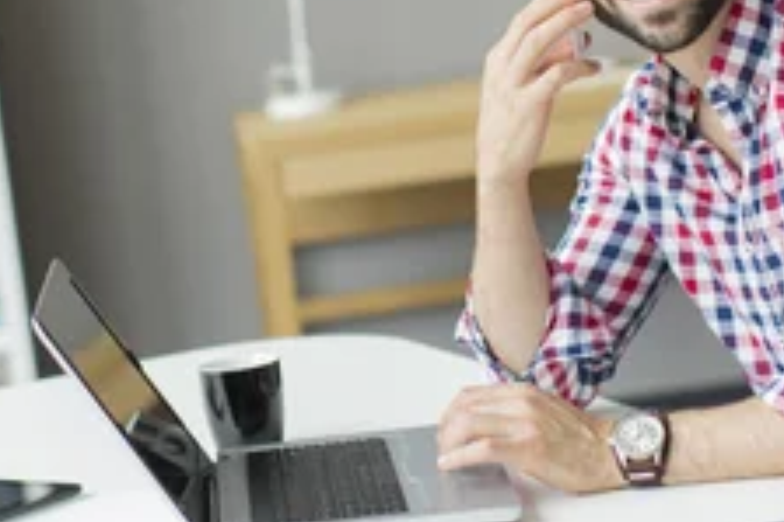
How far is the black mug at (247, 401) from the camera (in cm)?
195.7
